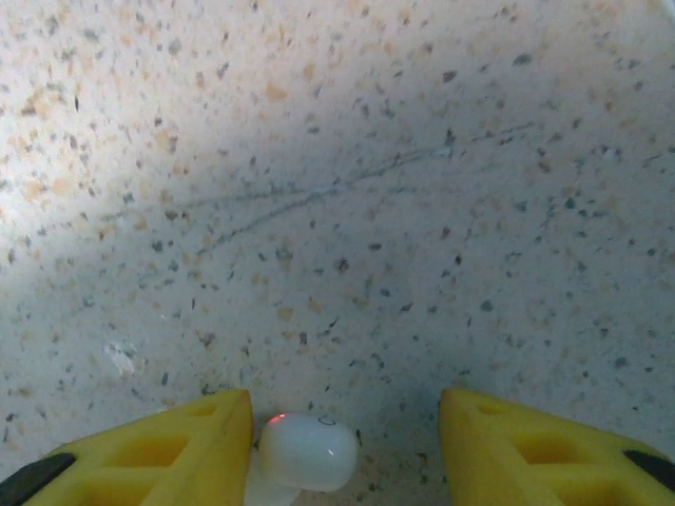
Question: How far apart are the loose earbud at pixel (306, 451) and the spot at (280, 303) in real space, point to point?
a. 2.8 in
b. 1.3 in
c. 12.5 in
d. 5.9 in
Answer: b

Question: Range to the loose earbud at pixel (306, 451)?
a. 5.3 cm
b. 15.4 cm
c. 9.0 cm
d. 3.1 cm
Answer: c

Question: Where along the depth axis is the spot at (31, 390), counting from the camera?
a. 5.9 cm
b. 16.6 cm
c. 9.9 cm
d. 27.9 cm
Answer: c

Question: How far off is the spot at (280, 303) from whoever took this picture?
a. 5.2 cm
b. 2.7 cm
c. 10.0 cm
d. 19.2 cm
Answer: c

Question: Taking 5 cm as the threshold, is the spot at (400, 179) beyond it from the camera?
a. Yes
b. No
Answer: a

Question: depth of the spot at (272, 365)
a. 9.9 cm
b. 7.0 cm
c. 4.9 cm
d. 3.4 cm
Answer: a

